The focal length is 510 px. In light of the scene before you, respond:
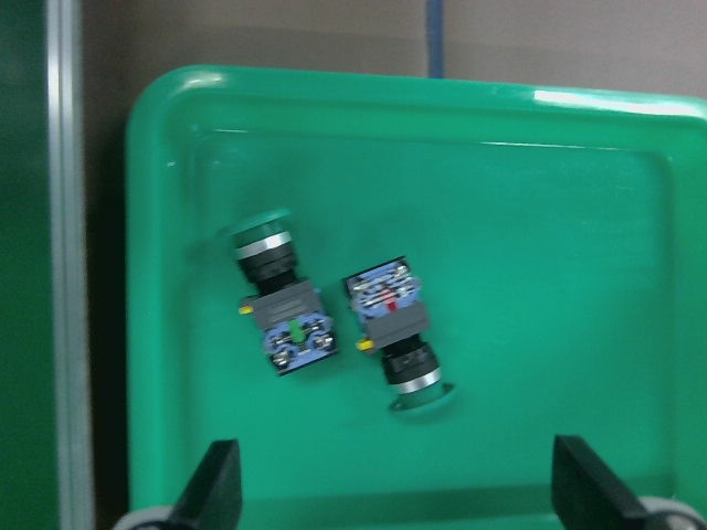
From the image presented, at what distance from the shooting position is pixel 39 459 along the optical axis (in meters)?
0.20

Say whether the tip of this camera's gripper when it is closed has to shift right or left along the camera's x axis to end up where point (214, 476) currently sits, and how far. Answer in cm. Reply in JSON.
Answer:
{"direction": "left", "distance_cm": 4.6}

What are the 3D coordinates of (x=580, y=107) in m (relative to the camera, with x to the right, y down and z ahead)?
(0.119, -0.083, 0.271)

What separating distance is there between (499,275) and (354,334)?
3.56 inches

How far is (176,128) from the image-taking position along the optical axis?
250 millimetres

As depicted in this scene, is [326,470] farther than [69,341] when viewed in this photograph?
Yes

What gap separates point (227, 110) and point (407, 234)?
0.12m

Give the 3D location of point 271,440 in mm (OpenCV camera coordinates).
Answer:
(-46, 94, 277)

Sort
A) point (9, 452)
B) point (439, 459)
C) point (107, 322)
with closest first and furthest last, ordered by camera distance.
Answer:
point (9, 452)
point (107, 322)
point (439, 459)

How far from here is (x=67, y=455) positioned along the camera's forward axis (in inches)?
7.82

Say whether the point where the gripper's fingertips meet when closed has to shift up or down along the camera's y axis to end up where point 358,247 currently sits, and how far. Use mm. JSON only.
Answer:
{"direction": "up", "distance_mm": 67}

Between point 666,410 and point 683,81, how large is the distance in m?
0.20

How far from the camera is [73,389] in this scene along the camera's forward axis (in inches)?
7.82

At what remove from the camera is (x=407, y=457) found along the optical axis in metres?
0.29

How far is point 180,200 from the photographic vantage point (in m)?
0.26

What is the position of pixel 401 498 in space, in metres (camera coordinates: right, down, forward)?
(0.026, 0.130, 0.287)

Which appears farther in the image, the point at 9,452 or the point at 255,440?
the point at 255,440

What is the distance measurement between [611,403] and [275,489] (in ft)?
0.66

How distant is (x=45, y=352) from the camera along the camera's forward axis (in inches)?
7.69

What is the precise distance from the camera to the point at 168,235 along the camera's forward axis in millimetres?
250

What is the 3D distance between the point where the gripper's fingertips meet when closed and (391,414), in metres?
0.13

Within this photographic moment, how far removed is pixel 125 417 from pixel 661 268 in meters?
0.31

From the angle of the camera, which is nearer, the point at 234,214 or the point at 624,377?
the point at 234,214

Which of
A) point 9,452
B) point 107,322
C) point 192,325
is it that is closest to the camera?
point 9,452

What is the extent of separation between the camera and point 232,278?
0.27 meters

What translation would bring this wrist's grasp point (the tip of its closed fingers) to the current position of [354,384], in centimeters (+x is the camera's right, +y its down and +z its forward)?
(-1.3, 0.9, 12.4)

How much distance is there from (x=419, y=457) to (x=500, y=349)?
0.08 metres
